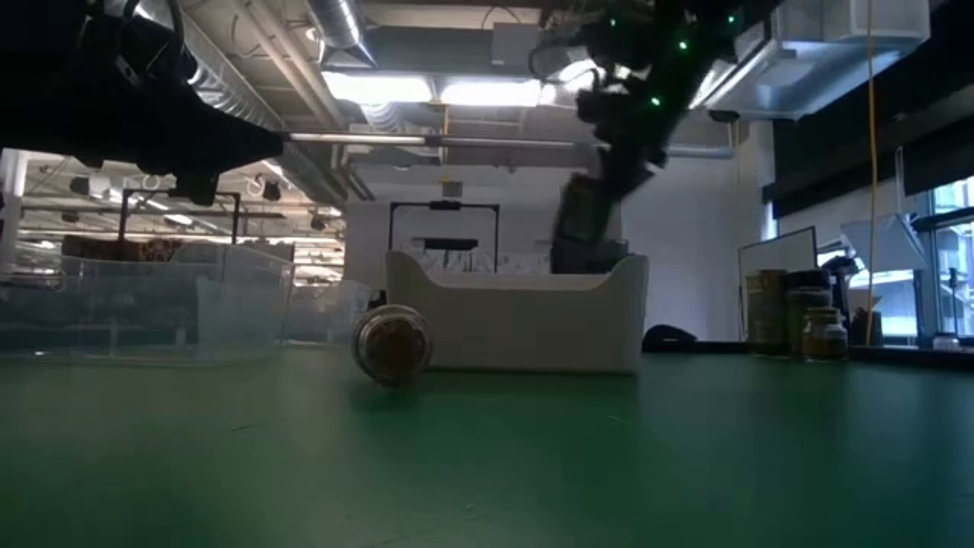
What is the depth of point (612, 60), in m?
0.564
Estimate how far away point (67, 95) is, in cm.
34.8
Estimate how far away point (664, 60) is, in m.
0.516
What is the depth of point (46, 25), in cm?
35.7
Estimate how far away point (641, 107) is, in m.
0.530
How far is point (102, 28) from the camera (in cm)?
29.7
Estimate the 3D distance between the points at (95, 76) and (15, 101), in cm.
11.0
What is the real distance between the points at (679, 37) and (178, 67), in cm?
46.5
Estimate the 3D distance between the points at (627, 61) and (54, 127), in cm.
51.6
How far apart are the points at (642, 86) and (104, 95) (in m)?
0.467
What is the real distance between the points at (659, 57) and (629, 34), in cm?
4.2
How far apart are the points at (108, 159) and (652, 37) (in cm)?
51.4
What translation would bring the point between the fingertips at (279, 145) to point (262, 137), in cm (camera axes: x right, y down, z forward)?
-0.9, -0.3, -1.0
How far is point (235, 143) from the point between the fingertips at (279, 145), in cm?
3.2
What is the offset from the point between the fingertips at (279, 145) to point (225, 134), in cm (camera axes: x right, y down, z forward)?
-3.1, -0.3, -2.1
